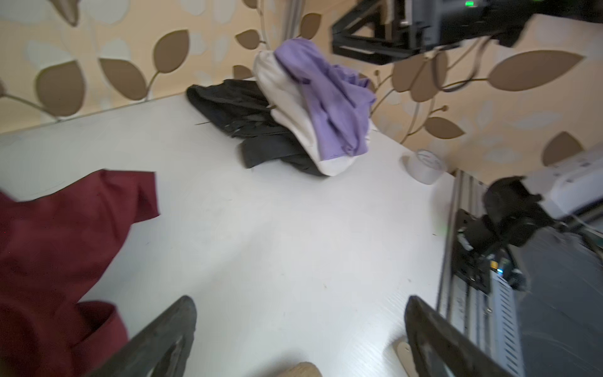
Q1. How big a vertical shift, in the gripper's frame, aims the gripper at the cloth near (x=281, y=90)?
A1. up by 6.1 cm

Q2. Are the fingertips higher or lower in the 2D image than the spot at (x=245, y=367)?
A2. higher

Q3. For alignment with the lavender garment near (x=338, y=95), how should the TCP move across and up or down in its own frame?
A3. right by 7.6 cm and up by 5.5 cm

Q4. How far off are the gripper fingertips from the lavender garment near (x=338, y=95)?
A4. 38.3 cm

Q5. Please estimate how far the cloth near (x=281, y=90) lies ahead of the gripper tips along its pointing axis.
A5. 38.9 cm

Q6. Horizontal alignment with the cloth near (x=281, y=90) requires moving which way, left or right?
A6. left

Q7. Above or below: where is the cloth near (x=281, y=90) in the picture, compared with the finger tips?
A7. above

